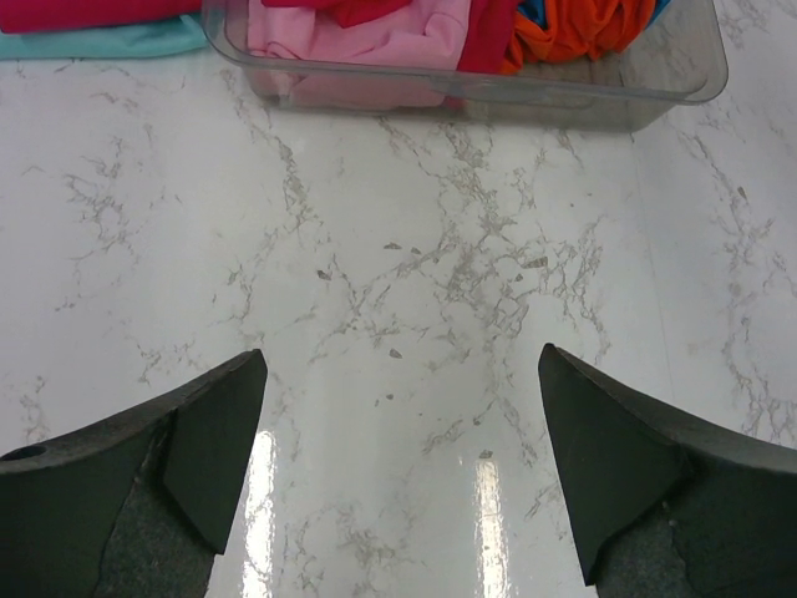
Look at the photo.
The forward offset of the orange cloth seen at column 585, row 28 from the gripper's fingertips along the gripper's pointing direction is 37.8 centimetres.
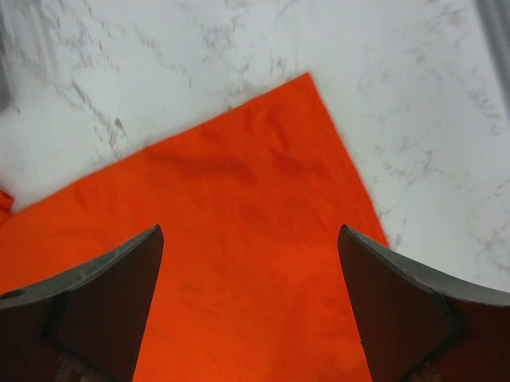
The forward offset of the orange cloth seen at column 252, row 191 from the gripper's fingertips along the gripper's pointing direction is 14.0 centimetres.
